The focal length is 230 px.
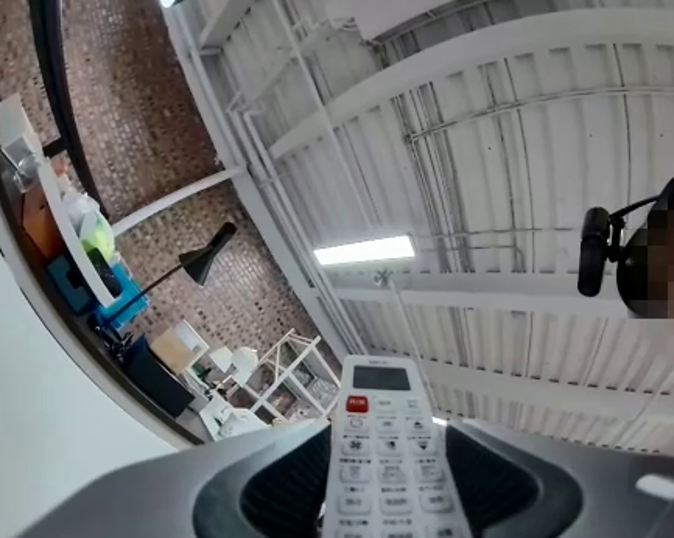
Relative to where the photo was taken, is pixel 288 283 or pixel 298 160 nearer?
pixel 298 160

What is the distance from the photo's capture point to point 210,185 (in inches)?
106.77

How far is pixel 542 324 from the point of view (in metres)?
1.813

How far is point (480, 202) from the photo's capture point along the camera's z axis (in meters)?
1.780

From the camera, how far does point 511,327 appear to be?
2.084 m

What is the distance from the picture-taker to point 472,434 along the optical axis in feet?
0.199

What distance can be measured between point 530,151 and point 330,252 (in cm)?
193.0

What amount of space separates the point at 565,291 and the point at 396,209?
1757 millimetres

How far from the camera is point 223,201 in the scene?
110.77 inches

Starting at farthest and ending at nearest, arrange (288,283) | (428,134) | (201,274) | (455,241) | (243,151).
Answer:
1. (288,283)
2. (243,151)
3. (455,241)
4. (428,134)
5. (201,274)

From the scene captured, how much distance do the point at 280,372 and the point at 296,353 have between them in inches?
24.17

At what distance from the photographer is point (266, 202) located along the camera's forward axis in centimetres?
320.6

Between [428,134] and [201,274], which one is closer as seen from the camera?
[201,274]

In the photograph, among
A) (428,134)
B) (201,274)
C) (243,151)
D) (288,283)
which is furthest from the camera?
(288,283)

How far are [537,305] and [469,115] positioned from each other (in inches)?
65.07

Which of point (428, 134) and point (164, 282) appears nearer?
point (428, 134)

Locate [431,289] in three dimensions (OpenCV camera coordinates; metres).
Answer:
(0.939, 0.196, 2.209)

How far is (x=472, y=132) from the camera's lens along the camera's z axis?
1555 millimetres

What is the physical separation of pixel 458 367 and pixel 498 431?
3581 millimetres

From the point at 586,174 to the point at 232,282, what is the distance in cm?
356.7

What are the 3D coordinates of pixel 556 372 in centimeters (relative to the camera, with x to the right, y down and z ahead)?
(258.5, 117.4, 188.5)

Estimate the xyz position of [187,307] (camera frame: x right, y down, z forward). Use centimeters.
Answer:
(-166.4, 37.3, 246.1)

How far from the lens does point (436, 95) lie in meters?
1.579
